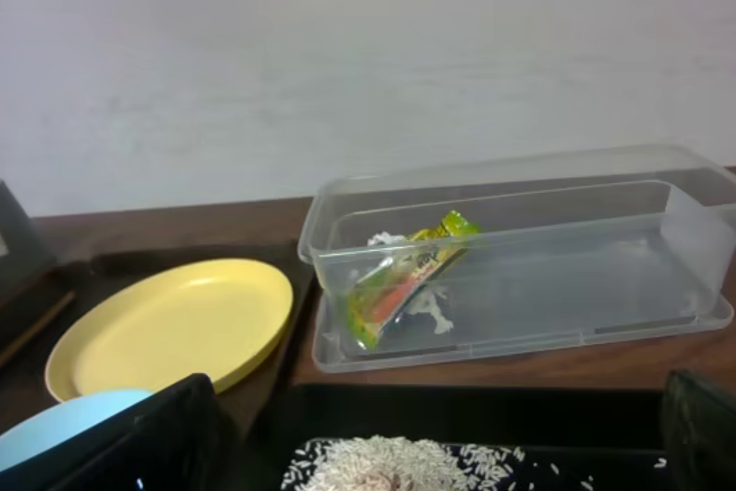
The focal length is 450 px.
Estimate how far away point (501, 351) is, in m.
0.334
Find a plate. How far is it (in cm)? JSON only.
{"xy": [194, 321], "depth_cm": 39.7}
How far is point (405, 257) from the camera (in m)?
0.315
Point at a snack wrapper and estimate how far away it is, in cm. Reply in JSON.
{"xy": [386, 289], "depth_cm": 33.4}
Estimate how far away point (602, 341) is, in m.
0.336
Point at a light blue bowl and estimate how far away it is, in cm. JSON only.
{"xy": [68, 418], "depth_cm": 25.9}
